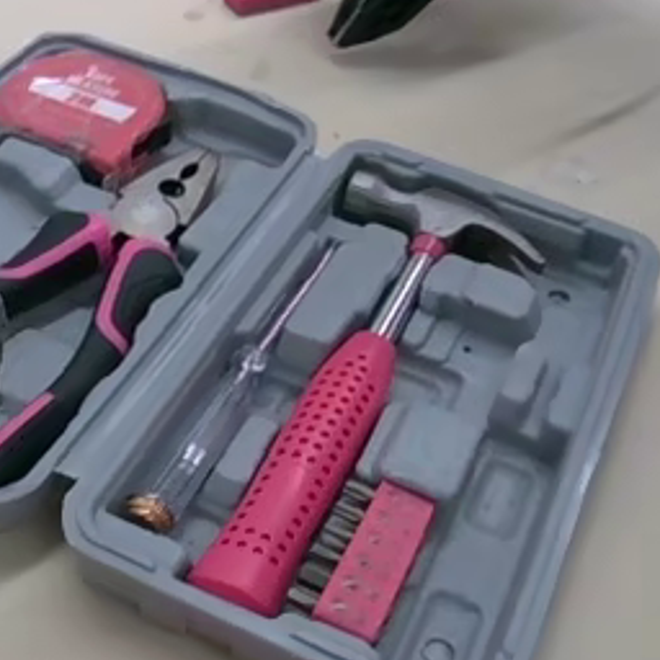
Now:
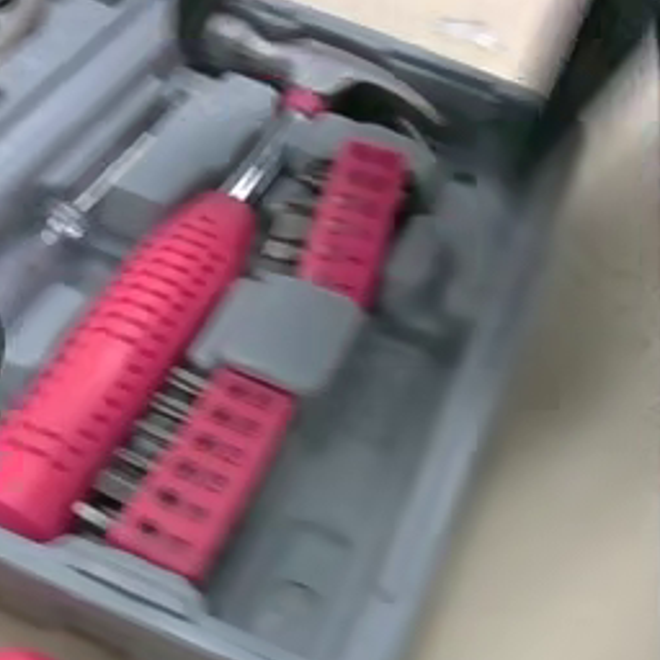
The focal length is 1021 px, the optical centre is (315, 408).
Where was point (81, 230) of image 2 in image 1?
[266, 367]
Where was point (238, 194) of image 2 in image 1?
[383, 331]
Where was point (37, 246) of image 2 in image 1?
[237, 384]
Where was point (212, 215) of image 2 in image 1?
[364, 350]
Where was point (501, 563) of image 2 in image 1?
[594, 625]
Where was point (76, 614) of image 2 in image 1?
out of view
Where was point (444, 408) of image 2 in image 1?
[548, 505]
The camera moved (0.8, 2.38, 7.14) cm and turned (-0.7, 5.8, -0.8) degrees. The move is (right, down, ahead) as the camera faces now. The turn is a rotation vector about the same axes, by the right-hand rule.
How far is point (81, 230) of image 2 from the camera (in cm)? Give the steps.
Match in image 1: (266, 367)
Lens distortion: small
With the camera's turn undone = (266, 367) rotated by (0.7, -5.8, 0.8) degrees = (162, 353)
Shift in y = 353 - 230 = 123 px
Pixels from centre = 353 - 408 = -55 px
Depth = (focal length * move down - pixels from centre * move ahead) / shift = (1021 * 2.38 - (-55) * 7.14) / 123 = (2429.98 - (-392.7)) / 123 = 2822.68 / 123 = 22.9 cm
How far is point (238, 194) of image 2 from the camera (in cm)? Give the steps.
Match in image 1: (383, 331)
Lens distortion: small
With the camera's turn undone = (383, 331) rotated by (0.7, -5.8, 0.8) degrees = (281, 319)
Shift in y = 319 - 194 = 125 px
Pixels from centre = 319 - 408 = -89 px
Depth = (focal length * move down - pixels from centre * move ahead) / shift = (1021 * 2.38 - (-89) * 7.14) / 125 = (2429.98 - (-635.46)) / 125 = 3065.44 / 125 = 24.5 cm
